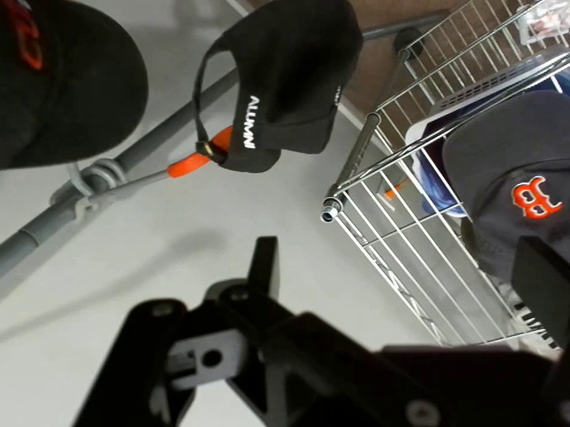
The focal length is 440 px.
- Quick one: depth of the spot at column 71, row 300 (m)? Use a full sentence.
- Measured from the camera, the spot at column 71, row 300 is 0.656 meters away.
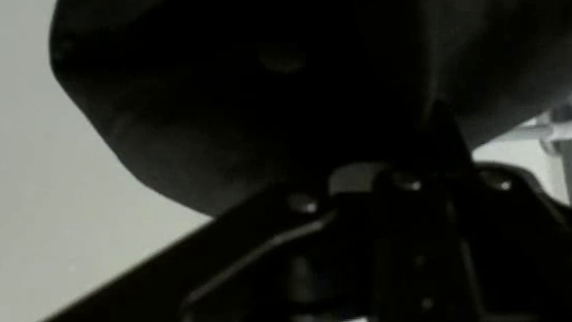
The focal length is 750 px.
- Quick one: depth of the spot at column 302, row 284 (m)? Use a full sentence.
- Measured from the camera, the spot at column 302, row 284 is 0.124 meters away.
